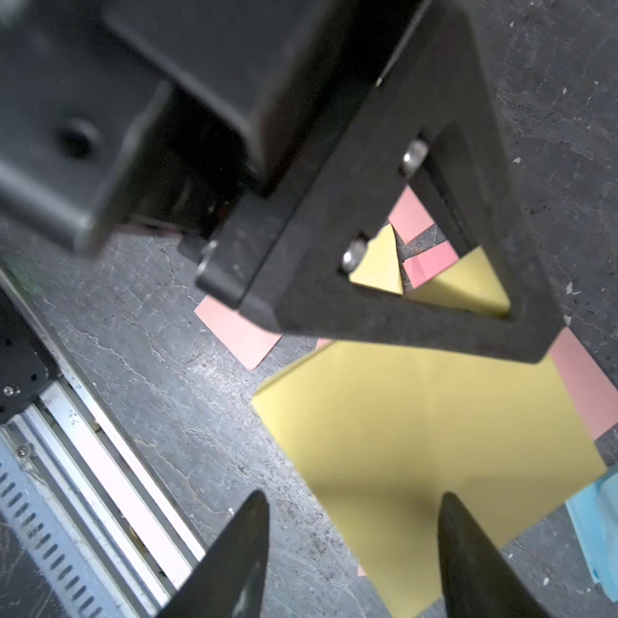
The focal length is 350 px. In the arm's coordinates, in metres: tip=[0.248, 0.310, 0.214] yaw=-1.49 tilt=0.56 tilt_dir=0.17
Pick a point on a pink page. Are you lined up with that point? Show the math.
Pink page: at (250, 342)
Where the gripper would land: (359, 507)
Error right in the image ≈ -0.108 m
Error up in the image ≈ 0.043 m
Image right, in the arm's axes = (cos(yaw), sin(yaw)) = (cos(-1.49), sin(-1.49)) = (0.081, -0.997)
Image up, in the arm's axes = (-sin(yaw), cos(yaw)) = (0.997, 0.081)
Move = error right · image right + error up · image up = -0.108 · (0.081, -0.997) + 0.043 · (0.997, 0.081) = (0.034, 0.111) m
Goal = tip + move = (0.248, 0.310) + (0.034, 0.111) = (0.282, 0.421) m
Length of the move = √(0.034² + 0.111²) = 0.116 m
Lined up (within 0.02 m)? 0.116 ≥ 0.02, so no
